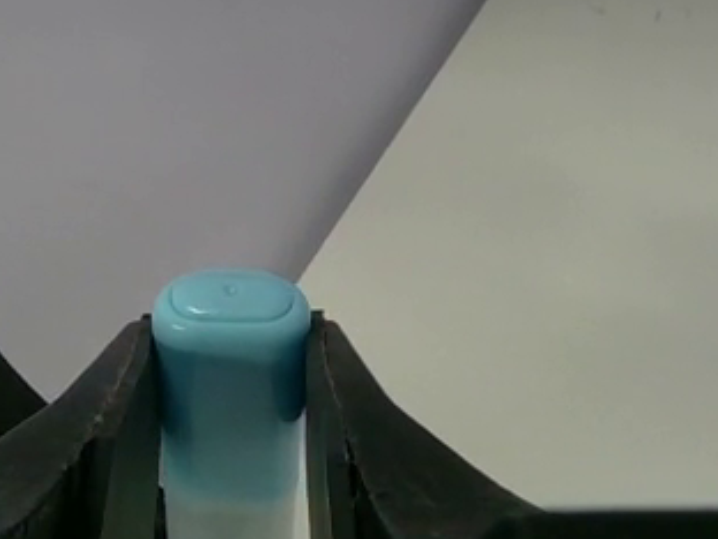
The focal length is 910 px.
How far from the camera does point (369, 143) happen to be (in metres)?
0.752

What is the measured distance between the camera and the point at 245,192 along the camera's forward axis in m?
0.703

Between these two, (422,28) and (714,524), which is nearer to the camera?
(714,524)

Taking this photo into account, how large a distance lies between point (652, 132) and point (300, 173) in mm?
289

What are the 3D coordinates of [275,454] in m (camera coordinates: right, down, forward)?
(-0.014, 0.030, 0.148)

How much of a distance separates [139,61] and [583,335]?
0.358 m

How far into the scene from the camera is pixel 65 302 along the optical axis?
2.125 ft

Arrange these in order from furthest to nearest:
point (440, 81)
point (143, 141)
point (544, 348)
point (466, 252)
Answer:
point (440, 81)
point (143, 141)
point (466, 252)
point (544, 348)

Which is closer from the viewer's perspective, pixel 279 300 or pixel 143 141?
pixel 279 300

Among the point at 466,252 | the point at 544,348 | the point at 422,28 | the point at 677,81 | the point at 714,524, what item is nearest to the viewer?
the point at 714,524

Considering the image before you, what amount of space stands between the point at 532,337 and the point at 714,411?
11.3cm

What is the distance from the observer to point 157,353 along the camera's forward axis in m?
0.130

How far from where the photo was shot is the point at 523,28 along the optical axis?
0.665 metres

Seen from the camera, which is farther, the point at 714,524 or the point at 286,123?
the point at 286,123

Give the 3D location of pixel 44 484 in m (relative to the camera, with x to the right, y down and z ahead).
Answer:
(-0.029, 0.020, 0.082)

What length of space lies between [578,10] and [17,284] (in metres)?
0.435

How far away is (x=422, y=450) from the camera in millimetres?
94

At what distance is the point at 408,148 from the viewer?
68.6 centimetres

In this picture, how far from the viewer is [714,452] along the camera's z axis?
1.340 ft

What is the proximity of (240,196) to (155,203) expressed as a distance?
7.0cm

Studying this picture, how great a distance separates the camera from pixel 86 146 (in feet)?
2.058

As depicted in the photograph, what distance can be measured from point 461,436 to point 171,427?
37.9 centimetres

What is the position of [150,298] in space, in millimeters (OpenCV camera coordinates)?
(-159, 22, 683)
